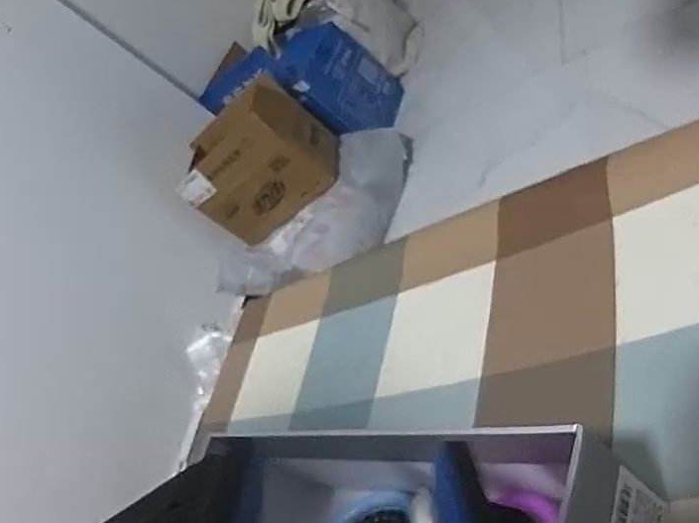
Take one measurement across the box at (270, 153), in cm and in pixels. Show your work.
Real size ~ 29.5 cm
Opposite edges: (210, 217), (309, 113)
Size in the image = sqrt((309 - 210)**2 + (217 - 113)**2) = 144 px
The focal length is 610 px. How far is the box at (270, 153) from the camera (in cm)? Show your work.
Distance = focal length * real size / size in the image = 610 * 29.5 / 144 = 125.0 cm
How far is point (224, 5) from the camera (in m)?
1.535
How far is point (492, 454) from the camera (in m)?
0.169
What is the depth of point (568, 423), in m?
0.210
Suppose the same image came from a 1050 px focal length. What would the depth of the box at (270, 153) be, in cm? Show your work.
Distance = focal length * real size / size in the image = 1050 * 29.5 / 144 = 215.1 cm
